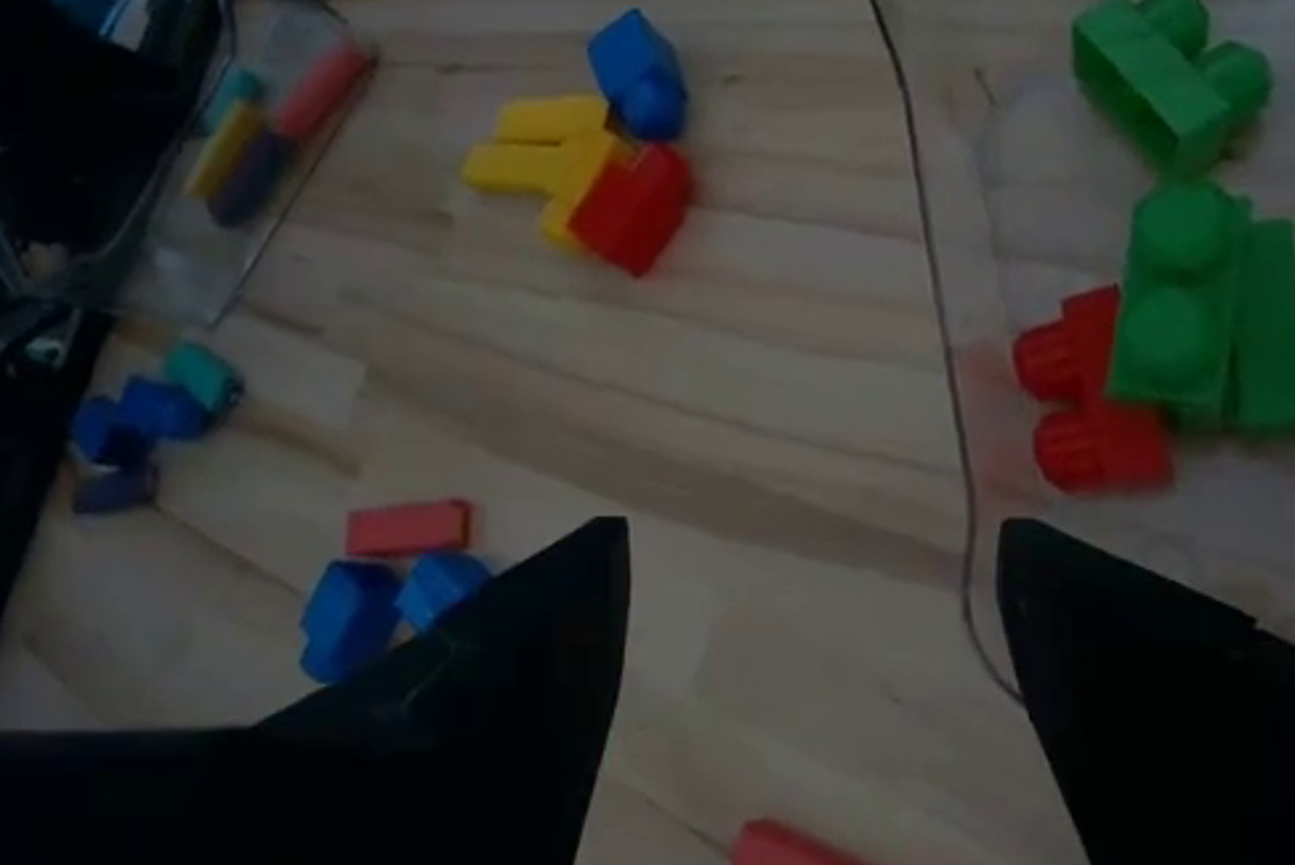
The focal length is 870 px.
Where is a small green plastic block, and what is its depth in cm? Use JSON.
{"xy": [1272, 336], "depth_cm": 25.8}
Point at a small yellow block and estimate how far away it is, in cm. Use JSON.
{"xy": [243, 118], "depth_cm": 58.9}
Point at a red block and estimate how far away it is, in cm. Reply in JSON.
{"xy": [397, 530], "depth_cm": 44.4}
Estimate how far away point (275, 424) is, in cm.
53.4
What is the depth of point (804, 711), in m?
0.34
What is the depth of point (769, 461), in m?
0.37
